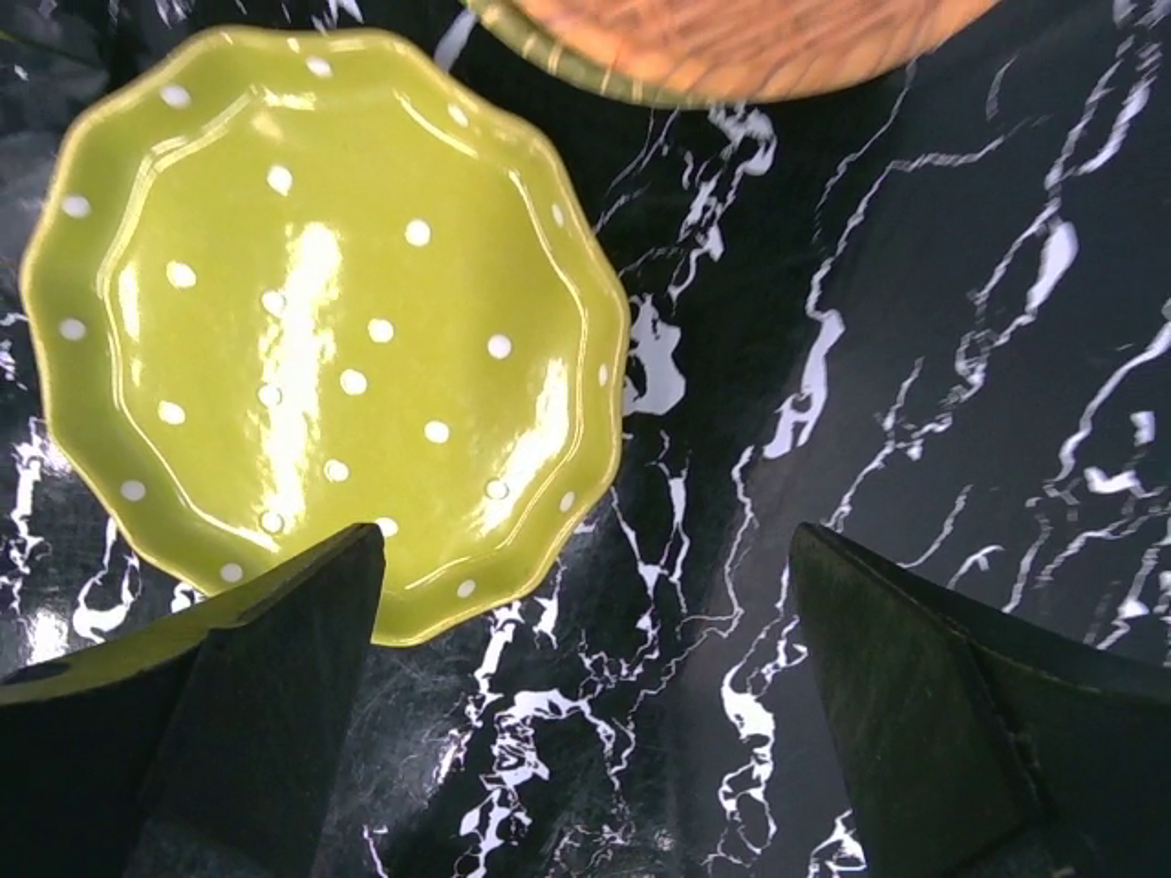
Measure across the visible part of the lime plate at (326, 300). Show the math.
Real size ≈ 18.9 cm
Edge pixels: (33, 236), (619, 408)
Apparent size = √((619 - 33)² + (408 - 236)²) = 611 px
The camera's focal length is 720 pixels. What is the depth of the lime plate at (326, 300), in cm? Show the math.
Depth = focal length × real size / apparent size = 720 × 18.9 / 611 = 22.3 cm
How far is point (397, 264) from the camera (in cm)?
22.8
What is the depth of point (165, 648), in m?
0.083
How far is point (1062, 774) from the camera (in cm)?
6.4
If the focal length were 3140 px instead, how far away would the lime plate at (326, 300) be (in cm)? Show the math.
Depth = focal length × real size / apparent size = 3140 × 18.9 / 611 = 97.1 cm
